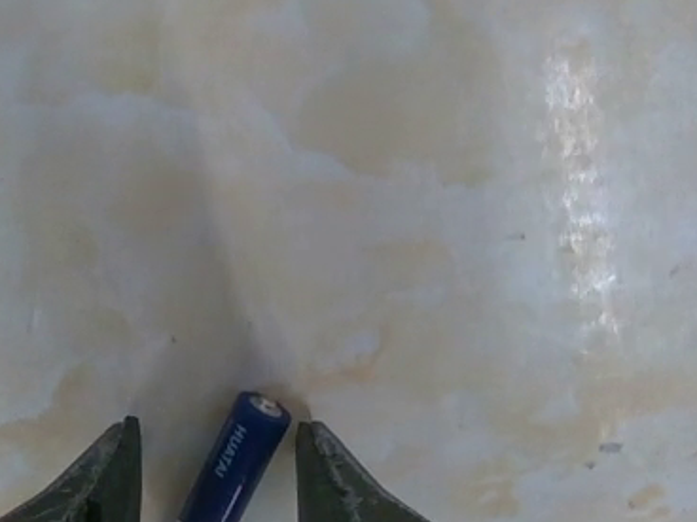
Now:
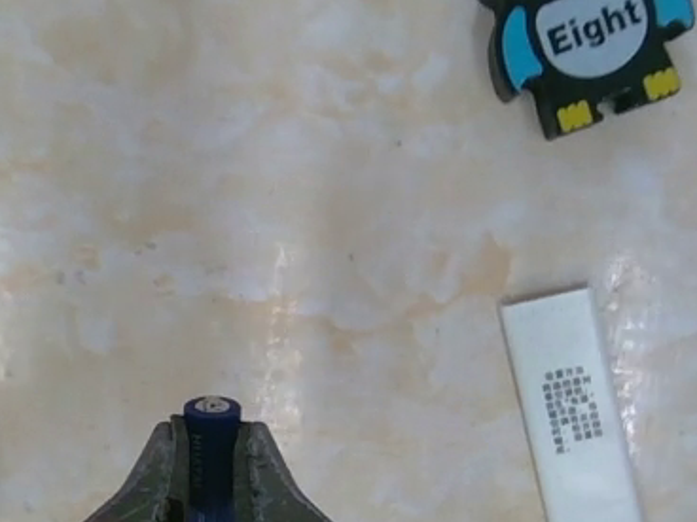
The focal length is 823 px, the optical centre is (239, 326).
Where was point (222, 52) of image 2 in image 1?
[693, 59]
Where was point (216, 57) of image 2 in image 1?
[682, 73]
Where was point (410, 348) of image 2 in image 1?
out of view
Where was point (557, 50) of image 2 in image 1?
out of view
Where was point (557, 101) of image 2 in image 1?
out of view
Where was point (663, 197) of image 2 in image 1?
out of view
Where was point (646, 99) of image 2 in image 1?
out of view
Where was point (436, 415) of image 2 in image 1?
out of view
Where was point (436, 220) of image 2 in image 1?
out of view
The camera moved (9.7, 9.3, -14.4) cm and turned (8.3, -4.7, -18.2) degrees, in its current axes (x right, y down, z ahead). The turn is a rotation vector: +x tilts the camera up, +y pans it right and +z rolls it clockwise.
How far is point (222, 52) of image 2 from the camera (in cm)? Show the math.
In image 1: (693, 59)
Lens distortion: small
With the camera's turn undone = (693, 59) rotated by (-8.3, 4.7, 18.2) degrees = (817, 341)
Disparity in x = 817 - 222 = 595 px
Pixels from centre = 817 - 239 = 578 px
Depth = (focal length × move right - pixels from centre × move ahead) / disparity = (823 × 9.7 - 578 × (-14.4)) / 595 = (7983.1 - (-8323.2)) / 595 = 16306.3 / 595 = 27.4 cm
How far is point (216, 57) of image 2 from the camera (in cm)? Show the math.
In image 1: (682, 73)
Lens distortion: small
With the camera's turn undone = (682, 73) rotated by (-8.3, 4.7, 18.2) degrees = (803, 351)
Disparity in x = 803 - 216 = 587 px
Pixels from centre = 803 - 239 = 564 px
Depth = (focal length × move right - pixels from centre × move ahead) / disparity = (823 × 9.7 - 564 × (-14.4)) / 587 = (7983.1 - (-8121.6)) / 587 = 16104.7 / 587 = 27.4 cm
